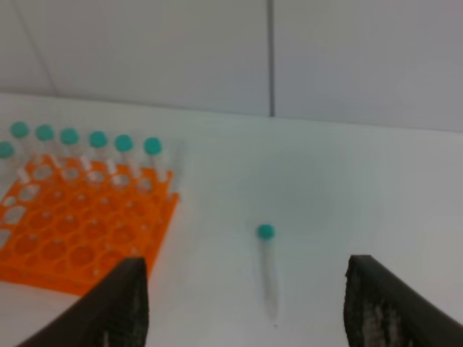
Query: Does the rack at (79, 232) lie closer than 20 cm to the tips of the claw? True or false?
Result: false
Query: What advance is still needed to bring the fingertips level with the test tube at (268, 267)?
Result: 0.347 m
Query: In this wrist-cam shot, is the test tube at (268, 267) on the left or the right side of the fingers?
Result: right
